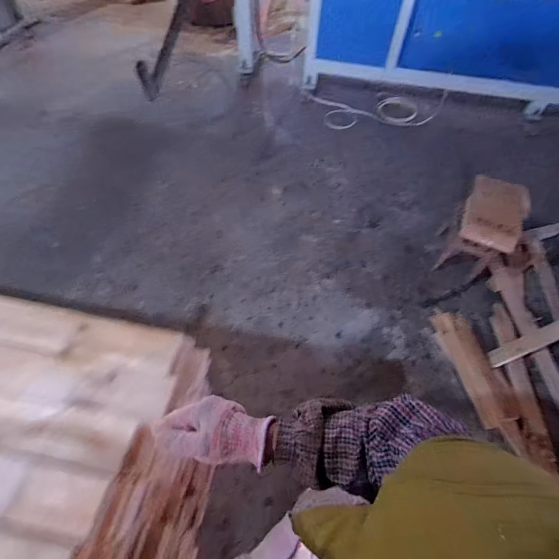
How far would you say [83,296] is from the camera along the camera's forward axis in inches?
60.87

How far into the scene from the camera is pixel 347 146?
2.282 m

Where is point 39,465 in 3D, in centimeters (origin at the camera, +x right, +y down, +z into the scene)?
(-31.5, 24.4, 43.9)

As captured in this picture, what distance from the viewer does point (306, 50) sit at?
2.395 m

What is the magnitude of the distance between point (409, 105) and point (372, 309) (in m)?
1.779

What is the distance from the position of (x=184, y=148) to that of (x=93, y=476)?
202.3 cm

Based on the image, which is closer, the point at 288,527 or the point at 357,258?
the point at 288,527

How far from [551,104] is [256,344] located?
233.1 centimetres

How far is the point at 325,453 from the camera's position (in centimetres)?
39.2

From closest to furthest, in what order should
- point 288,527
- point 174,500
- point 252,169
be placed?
1. point 288,527
2. point 174,500
3. point 252,169

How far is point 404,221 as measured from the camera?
1922 millimetres

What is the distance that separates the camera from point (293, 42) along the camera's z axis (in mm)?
2347

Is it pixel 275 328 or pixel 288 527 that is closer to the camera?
pixel 288 527

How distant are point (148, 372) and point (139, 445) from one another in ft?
0.330

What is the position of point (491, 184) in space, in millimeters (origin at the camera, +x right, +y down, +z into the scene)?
(853, -382, 1346)

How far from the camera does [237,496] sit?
116.1 centimetres

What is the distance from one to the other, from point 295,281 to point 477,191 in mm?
879

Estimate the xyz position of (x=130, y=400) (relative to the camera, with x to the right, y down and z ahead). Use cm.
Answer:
(-21.3, 17.3, 47.9)

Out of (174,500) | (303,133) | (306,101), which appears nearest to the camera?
(174,500)

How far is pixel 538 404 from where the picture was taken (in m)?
1.307

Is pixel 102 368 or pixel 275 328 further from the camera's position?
pixel 275 328

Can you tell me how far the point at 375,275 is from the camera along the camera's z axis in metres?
1.684

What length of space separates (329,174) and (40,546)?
6.765 ft
